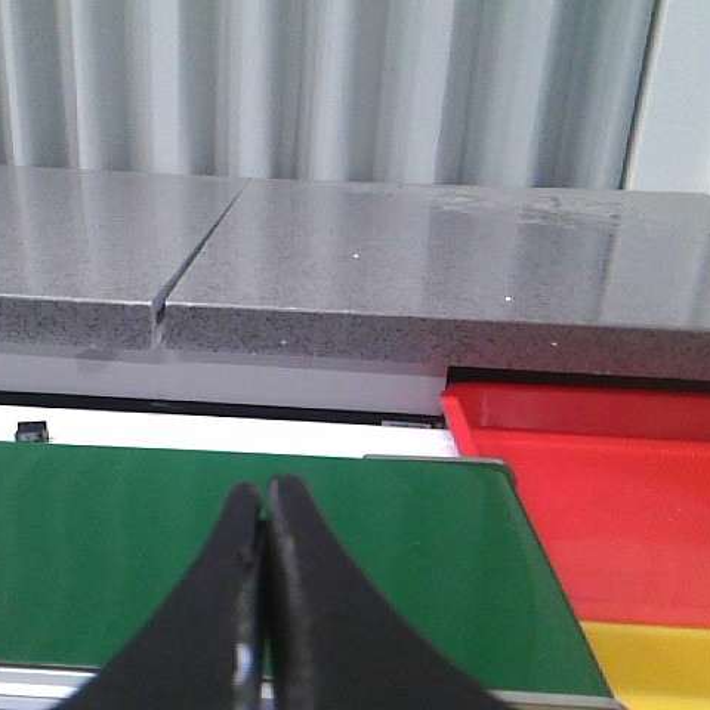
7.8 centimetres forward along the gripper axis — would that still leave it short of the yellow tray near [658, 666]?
yes
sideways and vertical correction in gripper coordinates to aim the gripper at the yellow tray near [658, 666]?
It's 6.9 inches to the right and 7.2 inches down in the gripper's frame.
